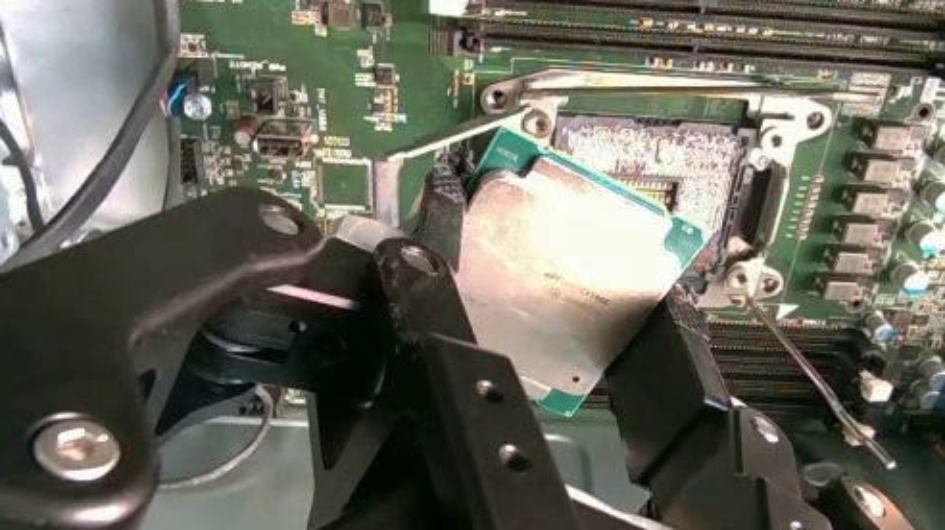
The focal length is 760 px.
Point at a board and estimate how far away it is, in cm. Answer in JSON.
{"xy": [302, 2], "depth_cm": 20.7}
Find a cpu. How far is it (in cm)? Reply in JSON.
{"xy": [571, 269], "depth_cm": 14.5}
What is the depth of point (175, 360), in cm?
9.3
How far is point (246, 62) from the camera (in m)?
0.216
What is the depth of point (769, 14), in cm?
20.7
